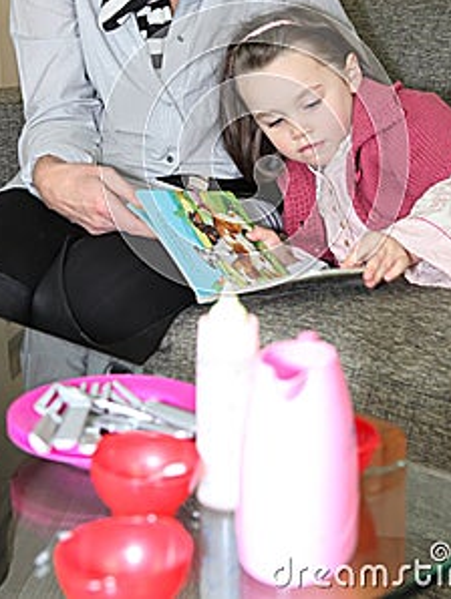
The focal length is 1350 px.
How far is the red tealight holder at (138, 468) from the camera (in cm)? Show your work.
Edges: (89, 473), (199, 473)
Physical span: about 7.8 cm
Span in pixels = 199 - 89 = 110 px
Distance = focal length * physical span / span in pixels = 1350 * 7.8 / 110 = 95.7 cm
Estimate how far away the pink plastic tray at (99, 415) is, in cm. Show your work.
Edges: (9, 439), (195, 394)
Physical span: about 16.0 cm
Span in pixels = sqrt((195 - 9)^2 + (439 - 394)^2) = 191 px
Distance = focal length * physical span / span in pixels = 1350 * 16.0 / 191 = 113.1 cm
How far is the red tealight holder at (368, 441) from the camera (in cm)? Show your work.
Edges: (357, 416), (363, 473)
Physical span: about 4.3 cm
Span in pixels = sqrt((363 - 357)^2 + (473 - 416)^2) = 57 px
Distance = focal length * physical span / span in pixels = 1350 * 4.3 / 57 = 101.8 cm
